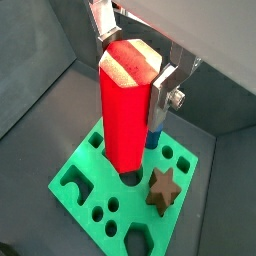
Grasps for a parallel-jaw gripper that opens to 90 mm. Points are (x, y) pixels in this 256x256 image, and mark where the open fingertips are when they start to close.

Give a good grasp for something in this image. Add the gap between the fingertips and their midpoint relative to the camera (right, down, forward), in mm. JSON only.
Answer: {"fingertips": [[144, 175], [177, 211]], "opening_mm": 75, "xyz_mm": [65, 90, 291]}

